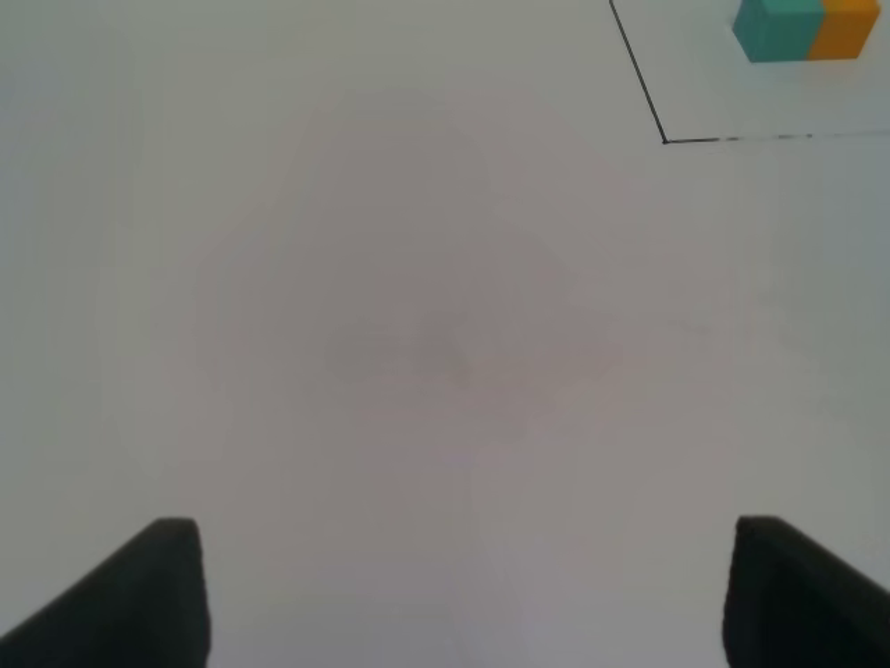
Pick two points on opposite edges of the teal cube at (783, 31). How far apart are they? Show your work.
True span ≈ 5.4 cm
Opposite edges: (733, 31), (818, 31)
Span in the image = 818 − 733 = 85 px
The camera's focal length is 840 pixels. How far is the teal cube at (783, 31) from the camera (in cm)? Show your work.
Depth = focal length × true span / span in the image = 840 × 5.4 / 85 = 53.4 cm
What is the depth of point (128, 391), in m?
0.389
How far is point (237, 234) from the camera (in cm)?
44.9
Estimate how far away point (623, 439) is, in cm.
38.5
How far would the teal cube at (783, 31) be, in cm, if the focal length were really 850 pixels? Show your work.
Depth = focal length × true span / span in the image = 850 × 5.4 / 85 = 54.0 cm
